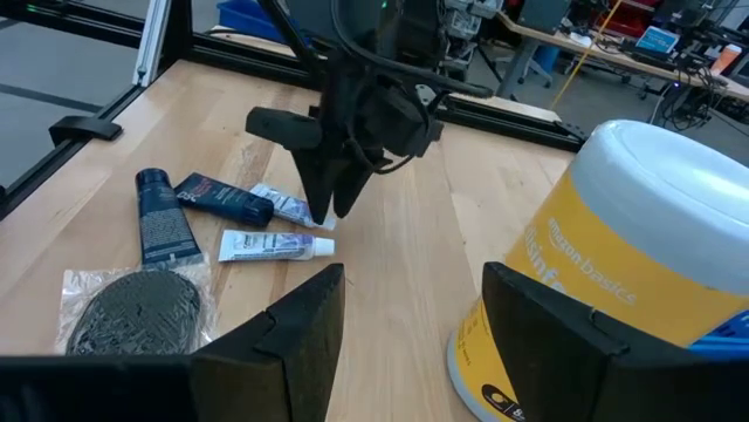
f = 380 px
Operator: From the camera's view, to sweep the pale lid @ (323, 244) away from the gripper, do you sweep to the right?
[A] yes [B] no
Robot: [B] no
Operator: If the two objects were actually the same size, which would look smaller in the image, the white tube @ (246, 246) or the tall yellow canister?
[A] the white tube [B] the tall yellow canister
Robot: [A] the white tube
Operator: If the image were rotated 180 degrees, which side of the tall yellow canister would the pale lid be on, right or left?
[A] right [B] left
Robot: [A] right
Operator: Measuring each object's horizontal distance from the right edge of the image, which is farther, the dark cap @ (152, 175) or the tall yellow canister?
[A] the tall yellow canister [B] the dark cap
Robot: [B] the dark cap
Operator: If depth keying removed only the more distant of the tall yellow canister and the white tube, would the white tube stay in the picture?
[A] yes [B] no
Robot: [B] no
Operator: If y grows downward from the top of the photo, does the tall yellow canister have a bigger y than the dark cap @ (152, 175)?
[A] no [B] yes
Robot: [B] yes
